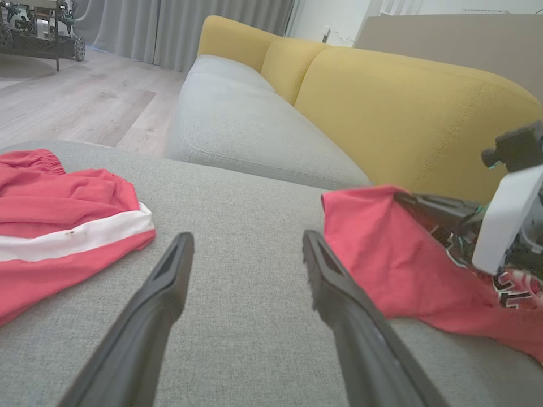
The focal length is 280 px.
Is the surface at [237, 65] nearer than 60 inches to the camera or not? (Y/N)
N

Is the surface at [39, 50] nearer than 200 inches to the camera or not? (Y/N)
Y

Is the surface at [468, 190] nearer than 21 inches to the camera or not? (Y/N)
N

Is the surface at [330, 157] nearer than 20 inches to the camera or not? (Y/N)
N

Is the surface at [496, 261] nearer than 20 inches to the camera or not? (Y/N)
Y

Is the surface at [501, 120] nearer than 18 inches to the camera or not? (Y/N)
N

